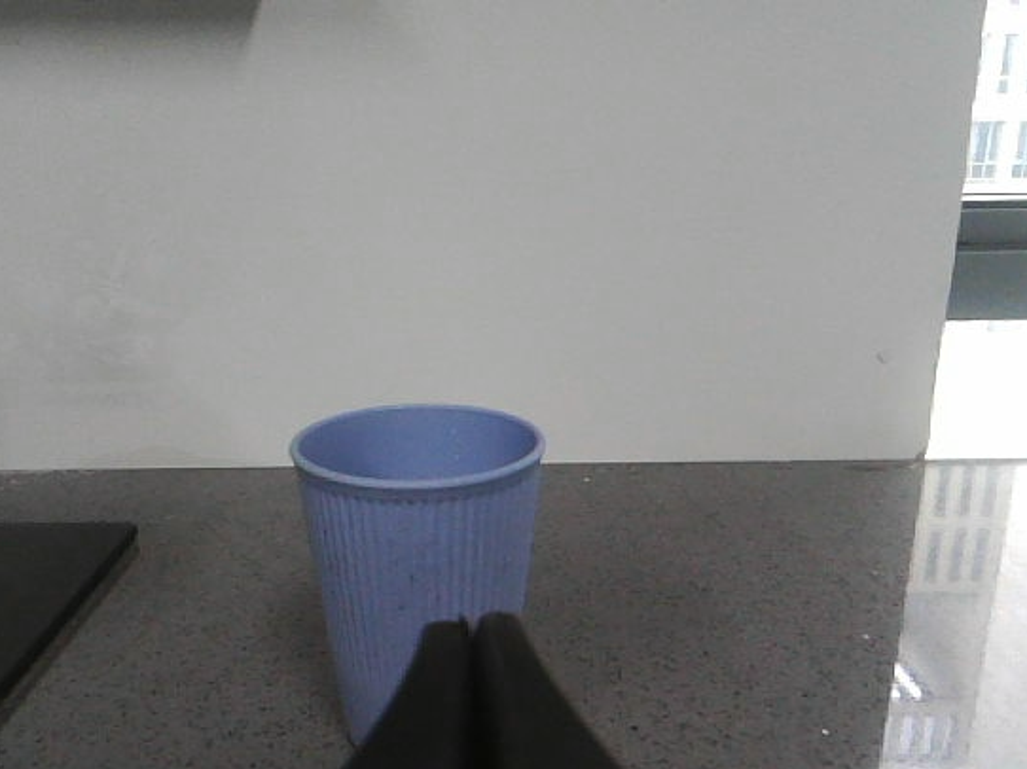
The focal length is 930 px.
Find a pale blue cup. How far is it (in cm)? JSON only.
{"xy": [415, 559], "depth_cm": 26.8}
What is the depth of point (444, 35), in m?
0.523
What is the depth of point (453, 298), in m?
0.565
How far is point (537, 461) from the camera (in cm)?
28.0
